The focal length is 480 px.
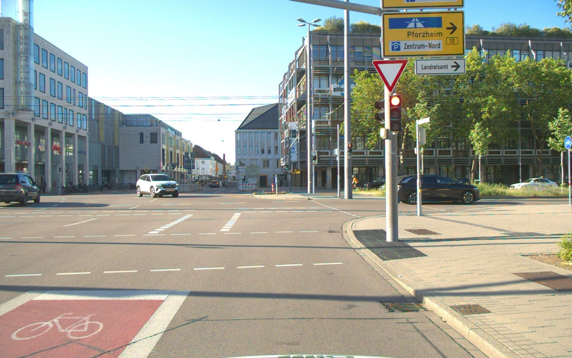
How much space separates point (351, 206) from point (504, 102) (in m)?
41.4

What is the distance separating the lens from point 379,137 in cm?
6841

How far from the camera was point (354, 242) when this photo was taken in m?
11.3

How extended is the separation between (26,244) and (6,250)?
935mm

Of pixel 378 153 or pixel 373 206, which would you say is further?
pixel 378 153

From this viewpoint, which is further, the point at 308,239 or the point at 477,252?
the point at 308,239

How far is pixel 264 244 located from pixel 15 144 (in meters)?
60.7

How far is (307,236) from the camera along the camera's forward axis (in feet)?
40.4

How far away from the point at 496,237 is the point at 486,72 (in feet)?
186

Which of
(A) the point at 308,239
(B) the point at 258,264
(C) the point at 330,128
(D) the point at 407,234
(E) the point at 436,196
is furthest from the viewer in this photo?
(C) the point at 330,128

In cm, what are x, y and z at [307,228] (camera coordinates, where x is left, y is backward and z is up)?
(-50, -1402, -145)

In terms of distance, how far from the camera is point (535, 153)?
228ft

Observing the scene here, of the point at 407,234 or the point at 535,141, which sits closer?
the point at 407,234

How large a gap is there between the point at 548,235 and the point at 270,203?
642 inches

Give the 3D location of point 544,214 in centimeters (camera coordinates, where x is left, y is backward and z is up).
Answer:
(-920, -1746, -132)

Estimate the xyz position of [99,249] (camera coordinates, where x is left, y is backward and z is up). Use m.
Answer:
(3.92, -9.85, -1.44)

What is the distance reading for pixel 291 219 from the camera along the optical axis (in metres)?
17.0

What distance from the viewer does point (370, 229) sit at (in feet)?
45.1

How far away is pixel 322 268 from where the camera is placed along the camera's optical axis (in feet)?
26.5

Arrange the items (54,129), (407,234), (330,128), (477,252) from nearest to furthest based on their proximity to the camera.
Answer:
(477,252) → (407,234) → (330,128) → (54,129)

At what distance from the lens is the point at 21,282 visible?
687 cm

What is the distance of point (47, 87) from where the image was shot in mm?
70107

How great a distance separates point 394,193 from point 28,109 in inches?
2090
